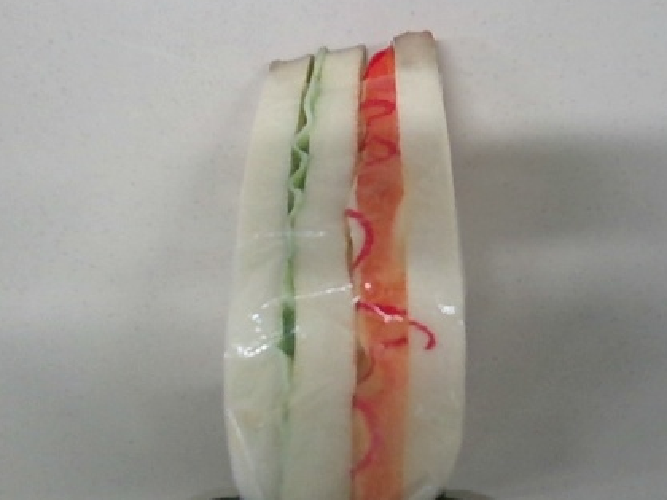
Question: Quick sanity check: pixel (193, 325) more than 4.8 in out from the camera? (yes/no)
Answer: Yes.

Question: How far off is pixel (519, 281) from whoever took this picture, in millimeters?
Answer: Maybe 190 mm.

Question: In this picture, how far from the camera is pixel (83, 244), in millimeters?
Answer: Close to 201 mm.

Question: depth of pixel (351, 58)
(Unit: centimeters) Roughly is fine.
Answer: Approximately 16 cm.

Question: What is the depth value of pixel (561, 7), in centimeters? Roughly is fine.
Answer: It's roughly 17 cm from the lens.

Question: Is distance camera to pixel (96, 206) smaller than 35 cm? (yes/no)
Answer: Yes.

